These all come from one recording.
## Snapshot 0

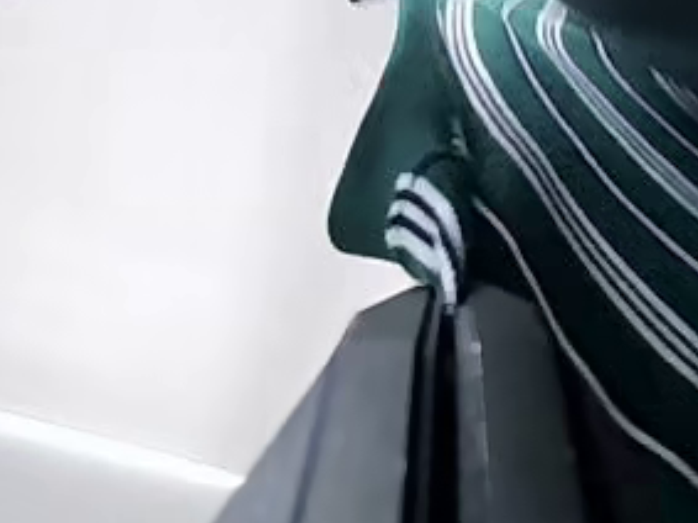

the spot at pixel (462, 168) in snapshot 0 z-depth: 4.5 inches
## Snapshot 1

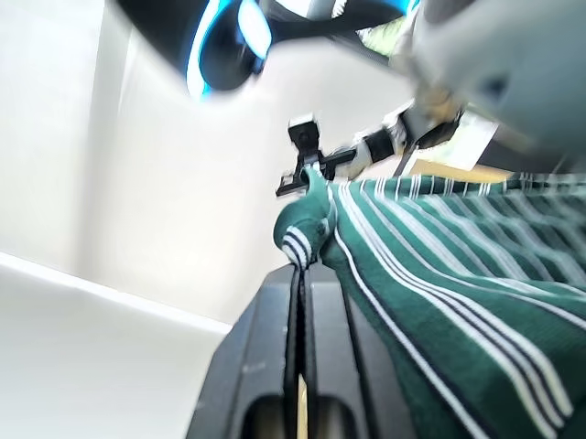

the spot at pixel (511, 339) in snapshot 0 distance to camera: 2.9 inches
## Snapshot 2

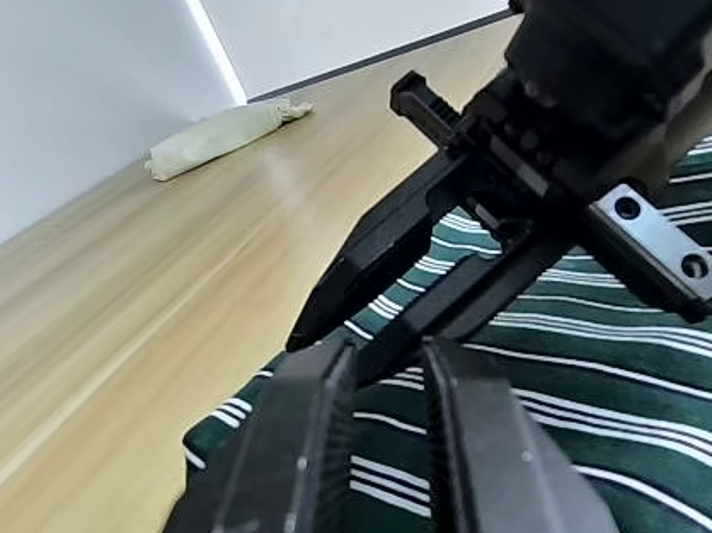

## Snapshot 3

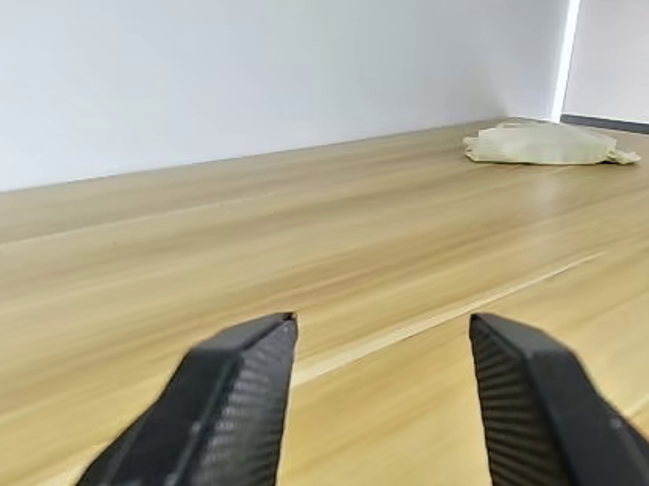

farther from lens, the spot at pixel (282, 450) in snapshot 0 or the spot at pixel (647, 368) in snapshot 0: the spot at pixel (647, 368) in snapshot 0
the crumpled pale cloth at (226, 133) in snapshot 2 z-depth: 26.1 inches
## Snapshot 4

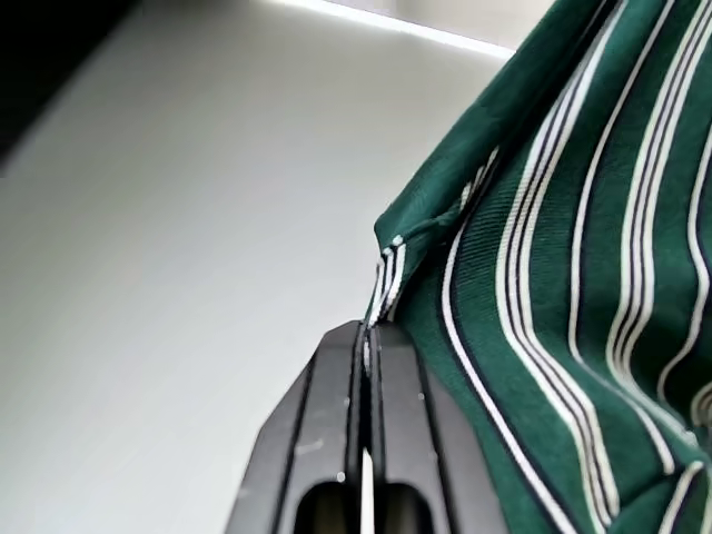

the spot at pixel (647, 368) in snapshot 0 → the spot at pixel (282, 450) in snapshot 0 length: 1.9 inches
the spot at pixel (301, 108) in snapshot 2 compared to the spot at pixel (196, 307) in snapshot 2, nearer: the spot at pixel (196, 307) in snapshot 2
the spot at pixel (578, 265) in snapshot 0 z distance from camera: 3.9 inches
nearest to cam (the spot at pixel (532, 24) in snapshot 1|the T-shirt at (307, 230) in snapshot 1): the T-shirt at (307, 230) in snapshot 1
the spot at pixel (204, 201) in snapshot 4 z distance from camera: 33.3 inches
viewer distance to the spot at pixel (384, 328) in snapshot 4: 3.3 inches
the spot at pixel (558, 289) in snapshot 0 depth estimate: 3.9 inches
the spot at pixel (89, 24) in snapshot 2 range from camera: 31.8 inches
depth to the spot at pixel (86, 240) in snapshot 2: 21.8 inches
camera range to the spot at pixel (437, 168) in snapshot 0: 4.4 inches
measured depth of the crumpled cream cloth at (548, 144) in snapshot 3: 24.4 inches
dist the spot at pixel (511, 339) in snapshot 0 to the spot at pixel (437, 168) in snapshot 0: 1.7 inches
